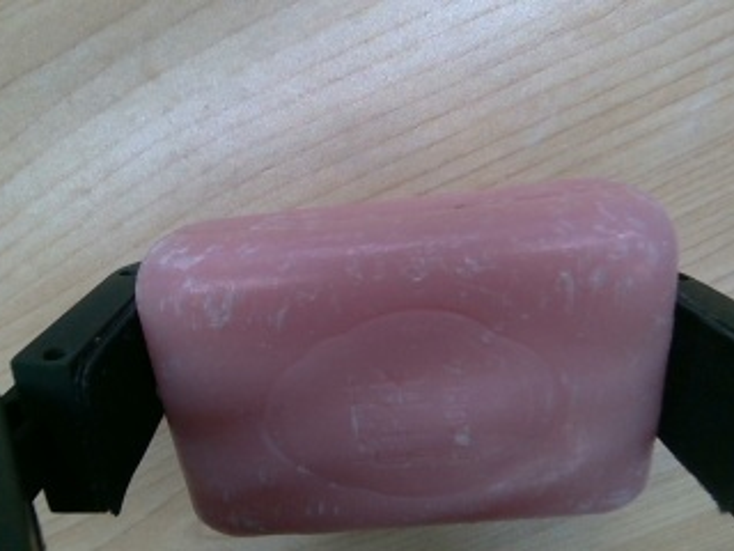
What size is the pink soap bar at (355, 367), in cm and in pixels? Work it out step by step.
Real size ≈ 7.6 cm
Opposite edges: (159, 385), (668, 339)
Size in the image = √((668 - 159)² + (385 - 339)²) = 511 px
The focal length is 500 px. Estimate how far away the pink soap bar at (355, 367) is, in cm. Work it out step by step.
Distance from the camera = focal length · real size / size in the image = 500 · 7.6 / 511 = 7.4 cm
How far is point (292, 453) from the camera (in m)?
0.078
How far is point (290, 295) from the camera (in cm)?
6.8
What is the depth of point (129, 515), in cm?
12.9
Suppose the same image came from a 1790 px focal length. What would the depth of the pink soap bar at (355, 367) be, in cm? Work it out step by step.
Distance from the camera = focal length · real size / size in the image = 1790 · 7.6 / 511 = 26.6 cm
